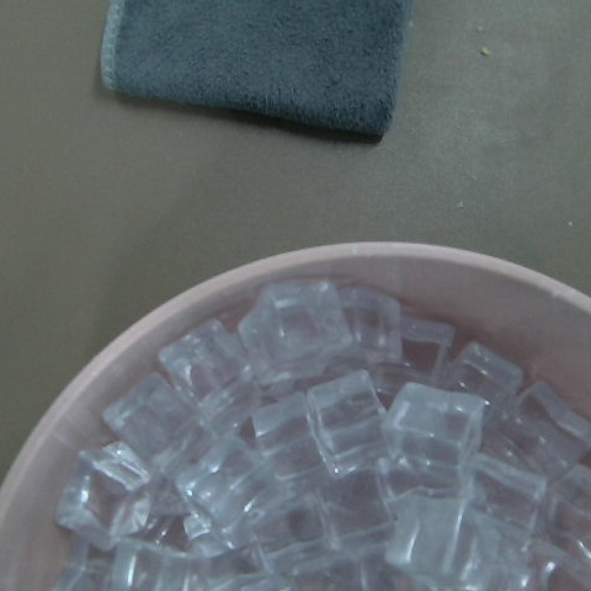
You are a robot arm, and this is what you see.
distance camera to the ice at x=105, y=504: 167 mm
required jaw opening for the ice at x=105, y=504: 25 mm
